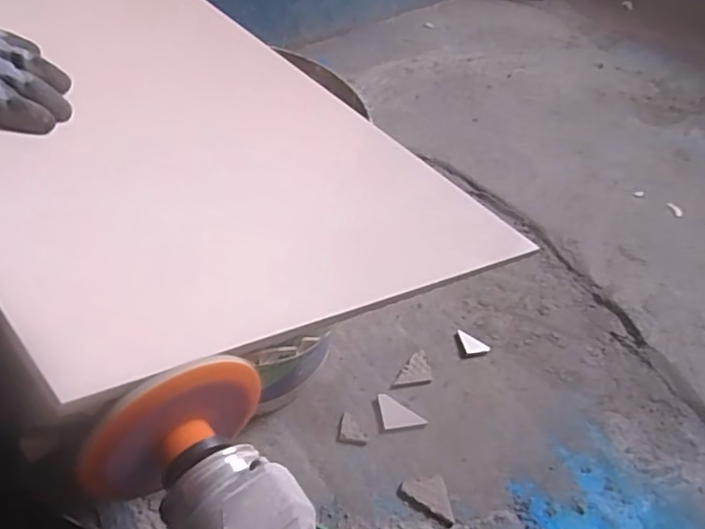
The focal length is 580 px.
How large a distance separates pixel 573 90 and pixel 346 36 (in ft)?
1.736

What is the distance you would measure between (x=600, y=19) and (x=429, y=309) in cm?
105.3

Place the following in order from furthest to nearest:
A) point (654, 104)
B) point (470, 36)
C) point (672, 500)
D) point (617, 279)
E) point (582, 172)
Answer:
point (470, 36) > point (654, 104) > point (582, 172) > point (617, 279) > point (672, 500)

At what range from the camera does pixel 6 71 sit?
0.311 meters

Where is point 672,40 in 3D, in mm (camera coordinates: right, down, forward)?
(784, -548, 1456)

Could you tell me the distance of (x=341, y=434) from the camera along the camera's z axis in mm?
747

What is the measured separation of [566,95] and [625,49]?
0.914ft

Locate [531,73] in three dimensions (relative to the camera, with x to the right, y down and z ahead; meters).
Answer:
(0.411, -0.436, 1.355)

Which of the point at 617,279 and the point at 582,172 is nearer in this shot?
the point at 617,279

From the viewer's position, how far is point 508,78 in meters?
1.331

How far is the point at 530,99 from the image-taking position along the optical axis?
127.5 cm

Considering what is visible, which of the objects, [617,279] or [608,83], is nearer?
[617,279]

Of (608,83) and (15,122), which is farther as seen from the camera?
(608,83)

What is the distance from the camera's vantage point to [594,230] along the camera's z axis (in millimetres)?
1016

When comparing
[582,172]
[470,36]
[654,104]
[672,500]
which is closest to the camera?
[672,500]

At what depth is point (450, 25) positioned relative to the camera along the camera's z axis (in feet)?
4.813

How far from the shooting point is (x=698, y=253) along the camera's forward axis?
3.241 feet

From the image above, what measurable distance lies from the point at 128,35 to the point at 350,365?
493 millimetres

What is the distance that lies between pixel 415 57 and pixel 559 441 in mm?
935

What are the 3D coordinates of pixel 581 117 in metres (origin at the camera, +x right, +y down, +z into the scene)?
(0.481, -0.308, 1.239)

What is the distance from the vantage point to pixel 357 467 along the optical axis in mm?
720

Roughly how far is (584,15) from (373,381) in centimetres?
121.6

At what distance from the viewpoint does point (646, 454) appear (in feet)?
2.490
